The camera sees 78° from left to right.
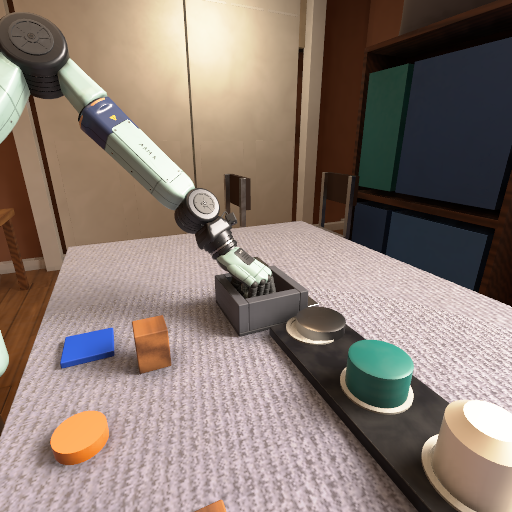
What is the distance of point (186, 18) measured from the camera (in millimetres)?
2732

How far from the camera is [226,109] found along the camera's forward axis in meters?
3.106

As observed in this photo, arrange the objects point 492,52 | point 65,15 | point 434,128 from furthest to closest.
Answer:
1. point 65,15
2. point 434,128
3. point 492,52

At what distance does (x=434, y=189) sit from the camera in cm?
169.8

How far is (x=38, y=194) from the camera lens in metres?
2.603

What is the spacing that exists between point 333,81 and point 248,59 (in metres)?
1.126

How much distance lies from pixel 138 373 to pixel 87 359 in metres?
0.096

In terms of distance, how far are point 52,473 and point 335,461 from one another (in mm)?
318

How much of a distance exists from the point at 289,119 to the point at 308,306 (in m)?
3.181

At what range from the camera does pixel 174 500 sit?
0.323 meters

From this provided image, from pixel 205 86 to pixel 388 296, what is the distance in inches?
114.15

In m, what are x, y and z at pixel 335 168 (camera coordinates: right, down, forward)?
(1.012, -1.114, 4.000)

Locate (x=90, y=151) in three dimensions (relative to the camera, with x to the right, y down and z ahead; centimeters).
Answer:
(-144.8, -91.4, 274.9)

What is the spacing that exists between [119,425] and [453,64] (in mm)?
1955

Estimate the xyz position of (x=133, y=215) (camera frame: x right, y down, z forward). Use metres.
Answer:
(-1.194, -0.395, 3.062)

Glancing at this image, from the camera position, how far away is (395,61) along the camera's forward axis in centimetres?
207.5

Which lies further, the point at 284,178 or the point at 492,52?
the point at 284,178

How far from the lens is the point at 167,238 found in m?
1.192

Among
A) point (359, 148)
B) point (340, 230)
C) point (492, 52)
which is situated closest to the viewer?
point (492, 52)

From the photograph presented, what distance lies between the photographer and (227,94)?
3066 millimetres

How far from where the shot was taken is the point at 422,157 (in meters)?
1.736

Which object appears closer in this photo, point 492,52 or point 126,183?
point 492,52

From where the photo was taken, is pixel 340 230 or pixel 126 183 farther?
pixel 340 230
